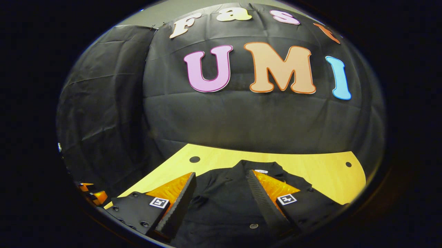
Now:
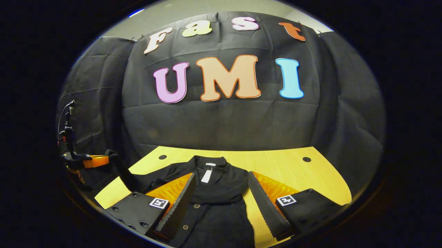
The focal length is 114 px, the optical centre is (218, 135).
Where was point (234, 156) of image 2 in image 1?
[284, 160]
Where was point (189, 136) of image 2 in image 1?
[228, 134]
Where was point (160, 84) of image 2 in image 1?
[193, 70]
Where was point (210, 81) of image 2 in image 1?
[262, 69]
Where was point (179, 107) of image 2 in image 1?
[218, 98]
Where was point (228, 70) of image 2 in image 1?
[283, 59]
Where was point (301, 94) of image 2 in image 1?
[349, 96]
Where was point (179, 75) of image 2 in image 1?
[220, 60]
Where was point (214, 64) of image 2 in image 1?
[266, 50]
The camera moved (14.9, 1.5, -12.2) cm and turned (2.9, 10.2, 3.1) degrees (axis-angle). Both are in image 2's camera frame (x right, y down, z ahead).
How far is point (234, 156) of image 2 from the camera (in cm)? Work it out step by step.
In image 1: (284, 160)
Lens distortion: too large to triangulate
Depth by eye ≈ 62.2 cm
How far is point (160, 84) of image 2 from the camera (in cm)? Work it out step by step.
In image 1: (193, 70)
Lens distortion: too large to triangulate
Depth by eye ≈ 65.3 cm
